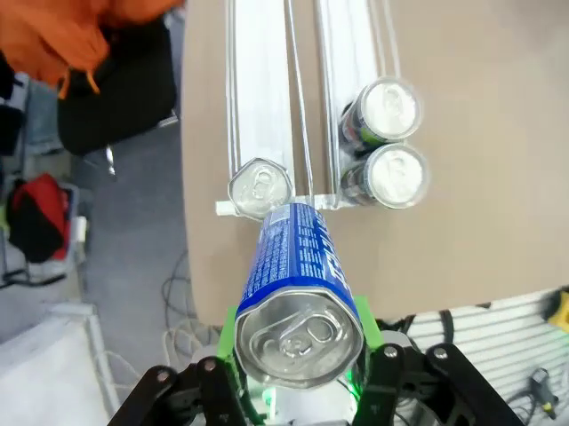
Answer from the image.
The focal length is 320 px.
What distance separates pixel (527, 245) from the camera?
Approximately 16.4 inches.
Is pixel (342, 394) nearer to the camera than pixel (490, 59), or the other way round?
Pixel (490, 59).
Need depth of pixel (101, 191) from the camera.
Approximately 52.4 inches.
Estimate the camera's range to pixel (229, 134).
Approximately 15.5 inches.
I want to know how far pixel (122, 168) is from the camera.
Approximately 52.0 inches.
